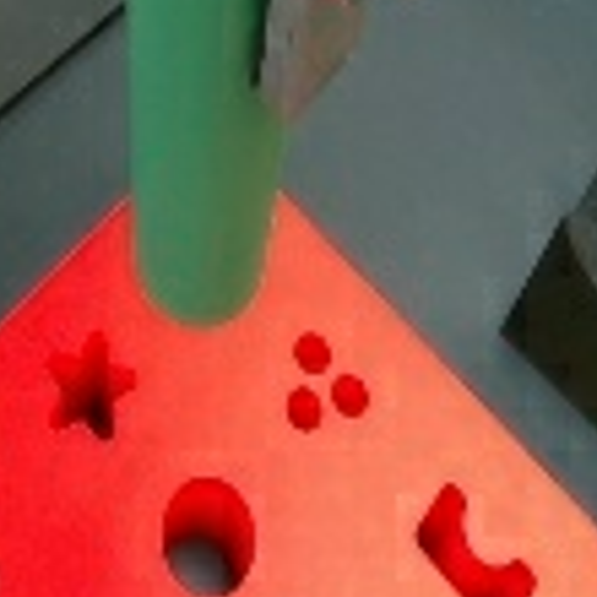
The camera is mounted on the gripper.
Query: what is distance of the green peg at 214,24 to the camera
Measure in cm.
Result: 13.0 cm from the camera.
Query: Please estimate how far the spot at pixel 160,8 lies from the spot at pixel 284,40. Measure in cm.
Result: About 2.2 cm.
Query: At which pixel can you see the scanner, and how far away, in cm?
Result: I don't see any scanner in this image.
